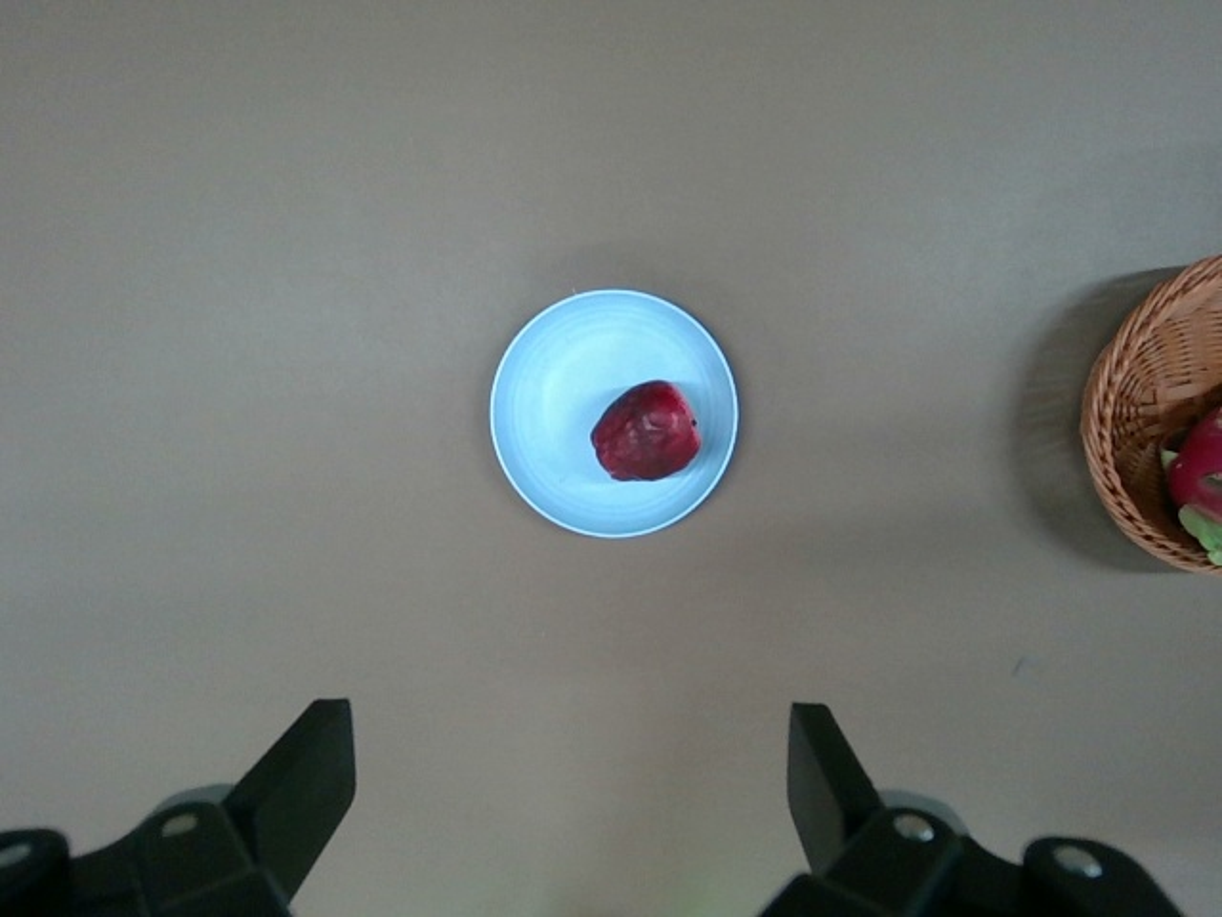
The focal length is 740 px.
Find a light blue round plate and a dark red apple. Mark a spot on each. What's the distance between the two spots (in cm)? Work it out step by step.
Light blue round plate: pixel (600, 342), depth ≈ 60.5 cm
Dark red apple: pixel (646, 440), depth ≈ 56.3 cm
Gap in the image plane ≈ 8.9 cm
Depth gap = 60.5 - 56.3 = 4.2 cm
Straight-line distance = √(gap in the image plane² + depth gap²) = √(8.9² + 4.2²) = 9.8 cm
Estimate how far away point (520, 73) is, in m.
0.580
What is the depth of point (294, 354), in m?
0.618
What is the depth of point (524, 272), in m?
0.603
